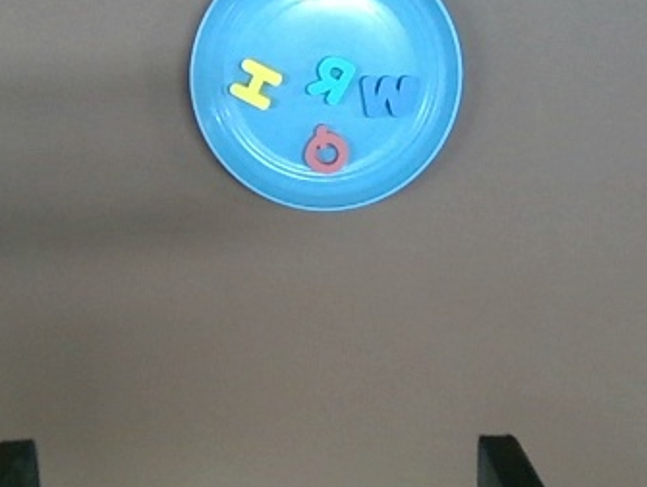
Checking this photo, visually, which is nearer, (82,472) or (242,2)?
(242,2)

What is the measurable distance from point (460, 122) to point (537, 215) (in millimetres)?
101

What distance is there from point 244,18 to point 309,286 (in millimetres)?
220

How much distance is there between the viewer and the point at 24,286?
0.605 metres

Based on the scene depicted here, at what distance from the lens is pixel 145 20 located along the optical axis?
535mm

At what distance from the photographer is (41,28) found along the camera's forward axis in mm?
533

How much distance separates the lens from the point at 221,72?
1.787ft

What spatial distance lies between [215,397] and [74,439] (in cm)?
12.9

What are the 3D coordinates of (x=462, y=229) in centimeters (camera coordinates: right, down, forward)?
(11.1, -1.2, 60.3)

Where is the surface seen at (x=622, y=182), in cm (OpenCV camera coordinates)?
(23.8, -4.9, 59.5)

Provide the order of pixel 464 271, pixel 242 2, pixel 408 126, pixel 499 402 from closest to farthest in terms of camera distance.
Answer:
pixel 242 2 < pixel 408 126 < pixel 464 271 < pixel 499 402

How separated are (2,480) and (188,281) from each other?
0.479 meters

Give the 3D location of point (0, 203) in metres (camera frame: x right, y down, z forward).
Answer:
(-0.253, -0.031, 0.579)

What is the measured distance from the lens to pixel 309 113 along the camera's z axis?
0.560 metres

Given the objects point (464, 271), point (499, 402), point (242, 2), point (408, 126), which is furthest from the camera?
point (499, 402)

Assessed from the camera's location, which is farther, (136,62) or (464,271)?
(464,271)

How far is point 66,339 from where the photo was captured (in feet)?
2.043

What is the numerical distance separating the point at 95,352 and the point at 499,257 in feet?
1.121

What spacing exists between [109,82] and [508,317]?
1.224 ft

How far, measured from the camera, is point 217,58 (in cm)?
54.0

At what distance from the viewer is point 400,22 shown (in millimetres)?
538

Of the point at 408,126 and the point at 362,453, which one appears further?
the point at 362,453

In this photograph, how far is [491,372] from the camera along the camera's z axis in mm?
649
